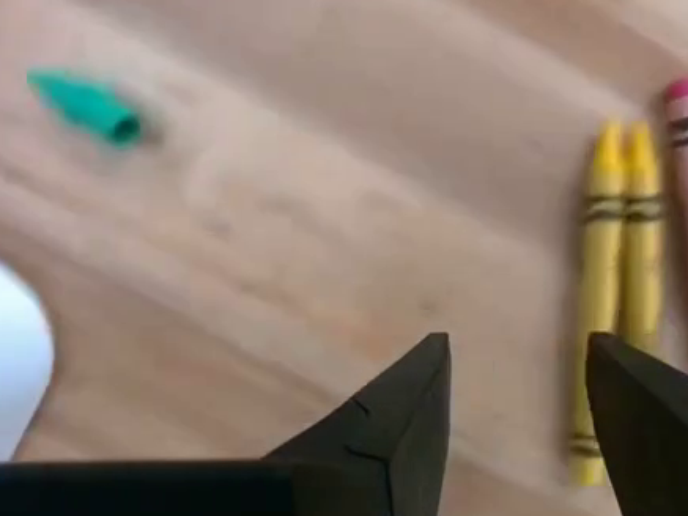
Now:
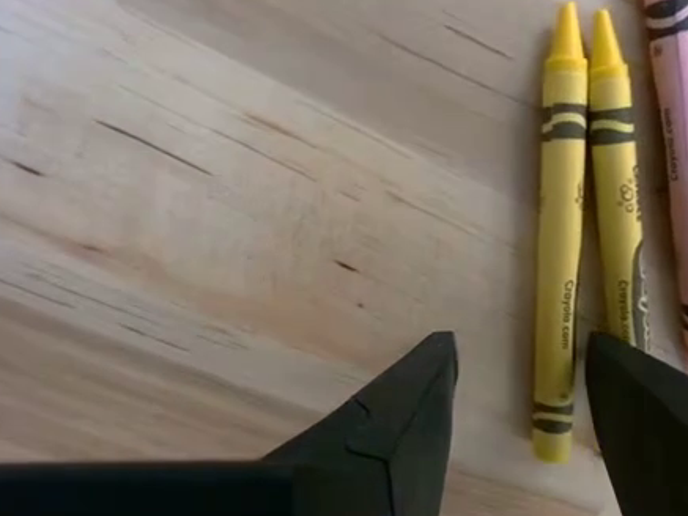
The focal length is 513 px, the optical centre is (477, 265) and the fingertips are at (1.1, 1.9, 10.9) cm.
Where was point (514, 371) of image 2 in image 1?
[558, 405]
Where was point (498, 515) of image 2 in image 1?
out of view
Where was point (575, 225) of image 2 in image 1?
[610, 287]
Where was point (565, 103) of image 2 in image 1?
[606, 193]
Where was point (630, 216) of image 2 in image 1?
[655, 280]
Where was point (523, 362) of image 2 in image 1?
[565, 397]
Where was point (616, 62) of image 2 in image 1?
[648, 162]
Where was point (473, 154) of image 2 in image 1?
[532, 230]
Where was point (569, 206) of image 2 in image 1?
[605, 272]
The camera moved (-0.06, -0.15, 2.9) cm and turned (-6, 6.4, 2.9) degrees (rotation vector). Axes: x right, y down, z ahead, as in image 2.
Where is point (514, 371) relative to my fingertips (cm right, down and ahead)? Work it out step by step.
In image 1: (558, 405)
Lens distortion: small
Corrected for the turn = (558, 405) rotated by (6, -6.4, -2.9) degrees = (504, 345)
Parallax in y = 345 − 371 = -26 px
Pixels from centre = 345 − 265 = 80 px
Depth = (focal length × move down − pixels from centre × move ahead) / parallax = (513 × (-0.15) − 80 × 2.9) / (-26) = (-76.95 − 232) / (-26) = -308.95 / (-26) = 11.9 cm
Right of the camera = (x − centre x) × depth / focal length = (514 − 477) × 11.9 / 513 = 0.9 cm
Down from the camera = (y − centre y) × depth / focal length = (371 − 265) × 11.9 / 513 = 2.5 cm
Offset = (right, down, depth) − fingertips = (0.9, 2.5, 11.9) − (1.1, 1.9, 10.9) = (-0.2, 0.6, 1.0) cm
Is that point where the fingertips would close? maybe
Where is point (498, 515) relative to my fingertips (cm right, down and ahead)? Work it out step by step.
In image 1: out of view, so can't triangulate
Depth by eye ≈ 12.0 cm
Right of the camera = (x − centre x) × depth / focal length = (498 − 477) × 12.0 / 513 = 0.5 cm
Down from the camera = (y − centre y) × depth / focal length = (515 − 265) × 12.0 / 513 = 5.8 cm
Offset = (right, down, depth) − fingertips = (0.5, 5.8, 12.0) − (1.1, 1.9, 10.9) = (-0.6, 3.9, 1.1) cm
Is that point where the fingertips would close? no
